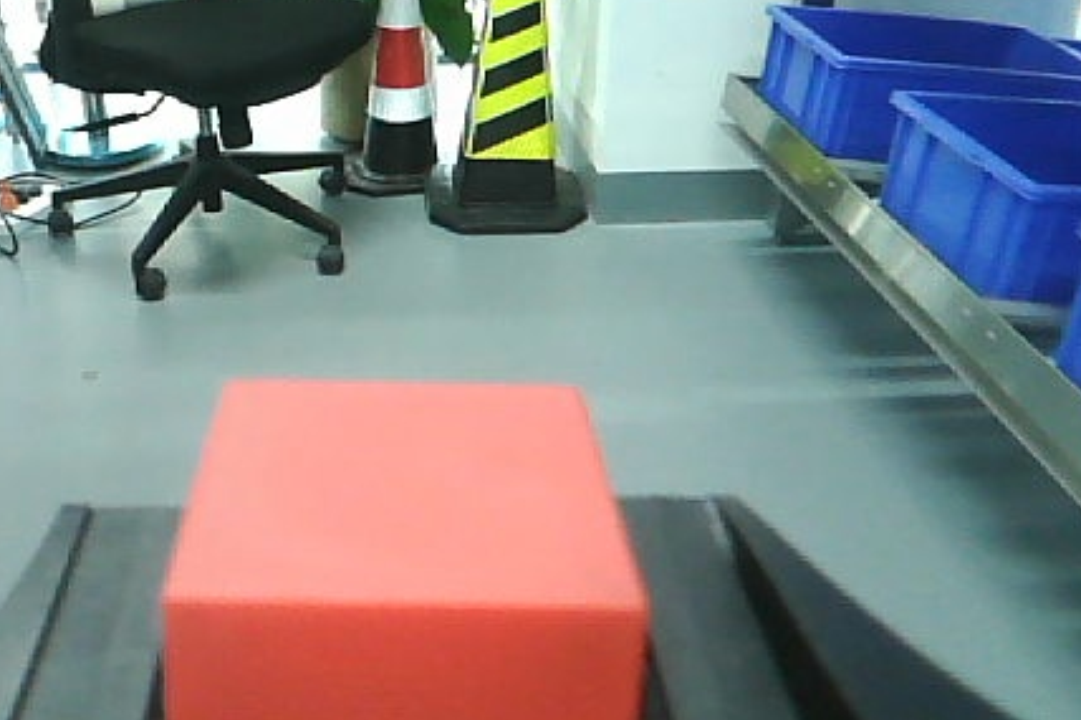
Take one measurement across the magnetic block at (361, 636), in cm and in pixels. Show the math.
Physical size ≈ 3.1 cm
Endpoints: (165, 636), (645, 636)
Apparent size = 645 - 165 = 480 px
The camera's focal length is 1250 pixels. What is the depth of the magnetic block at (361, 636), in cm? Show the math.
Distance from the camera = focal length × physical size / apparent size = 1250 × 3.1 / 480 = 8.1 cm
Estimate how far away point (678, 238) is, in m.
2.53
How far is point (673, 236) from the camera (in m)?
2.54
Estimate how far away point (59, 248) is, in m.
2.57
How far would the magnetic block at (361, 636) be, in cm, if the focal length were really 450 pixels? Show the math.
Distance from the camera = focal length × physical size / apparent size = 450 × 3.1 / 480 = 2.9 cm
